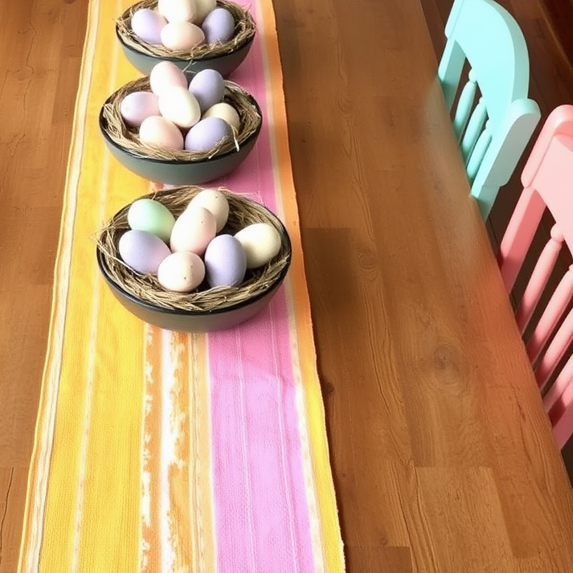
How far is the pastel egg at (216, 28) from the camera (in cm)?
143.5
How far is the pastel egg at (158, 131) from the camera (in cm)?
125.9
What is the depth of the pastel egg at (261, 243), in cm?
110.2
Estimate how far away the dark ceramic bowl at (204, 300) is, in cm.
108.6
